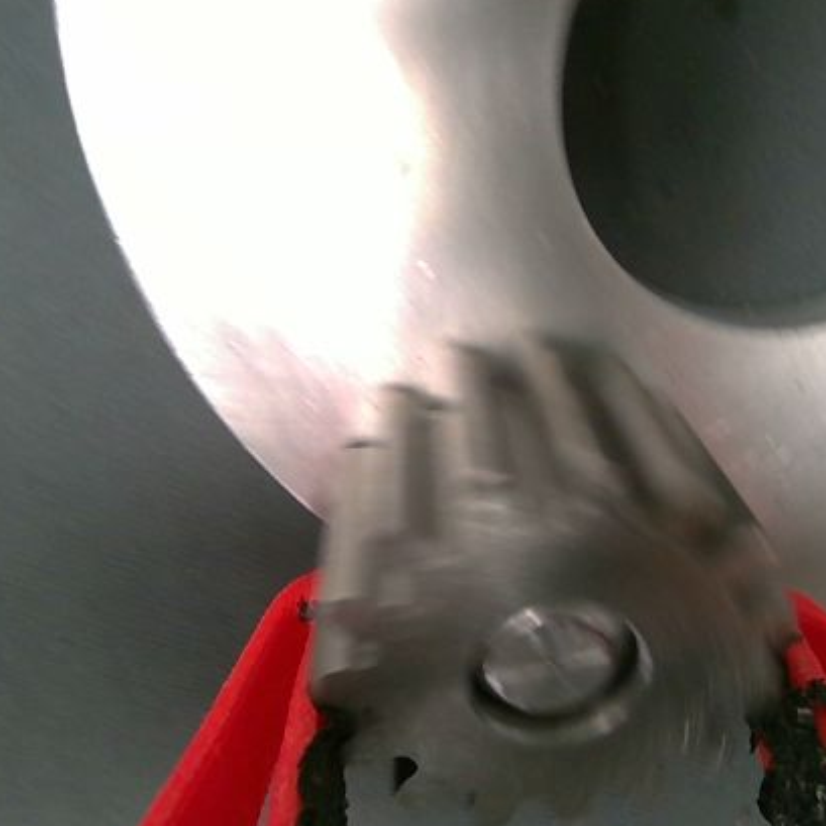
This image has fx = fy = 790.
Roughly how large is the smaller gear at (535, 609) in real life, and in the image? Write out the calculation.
Actual size ~ 4.6 cm
Opposite edges: (386, 389), (647, 775)
Apparent size = sqrt((647 - 386)**2 + (775 - 389)**2) = 466 px
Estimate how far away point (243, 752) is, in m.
0.068
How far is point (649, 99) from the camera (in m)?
0.082
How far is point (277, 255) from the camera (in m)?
0.078
